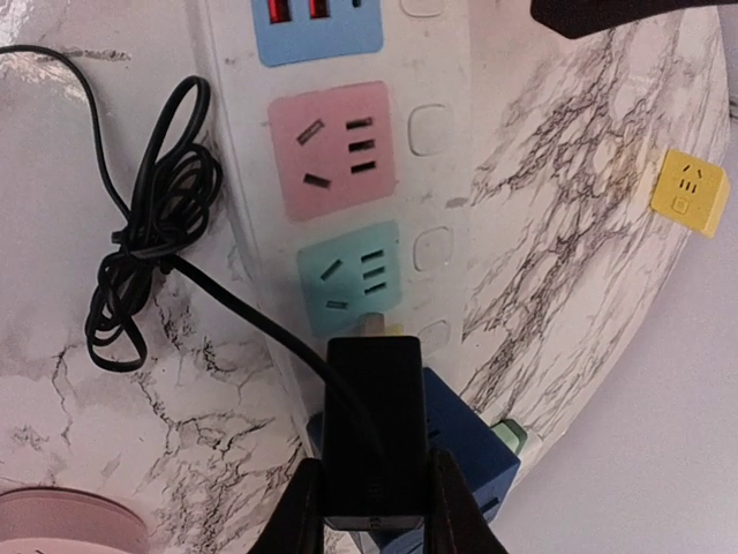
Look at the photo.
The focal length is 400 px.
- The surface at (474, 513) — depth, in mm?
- 66mm from the camera.
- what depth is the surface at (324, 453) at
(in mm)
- Approximately 86mm.
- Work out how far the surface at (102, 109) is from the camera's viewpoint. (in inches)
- It's roughly 3.6in from the lens.
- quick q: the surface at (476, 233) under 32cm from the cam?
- yes
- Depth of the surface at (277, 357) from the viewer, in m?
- Roughly 0.145m from the viewpoint.
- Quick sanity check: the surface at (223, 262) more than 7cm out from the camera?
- yes
